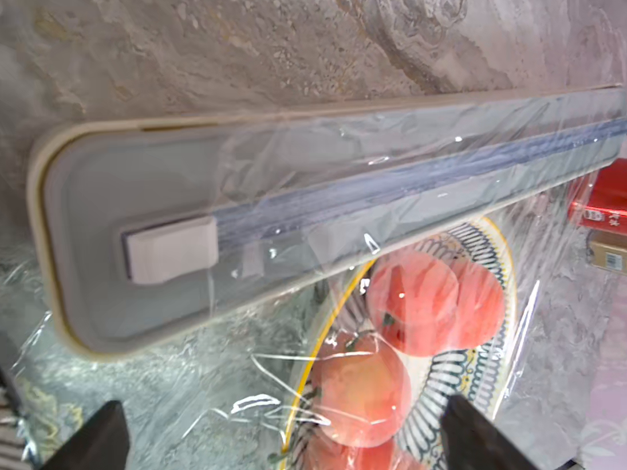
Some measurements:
Find: distance between gripper tips and the red can @ column 622, row 208. Reply in plain English. -> Estimated at 38.3 cm.
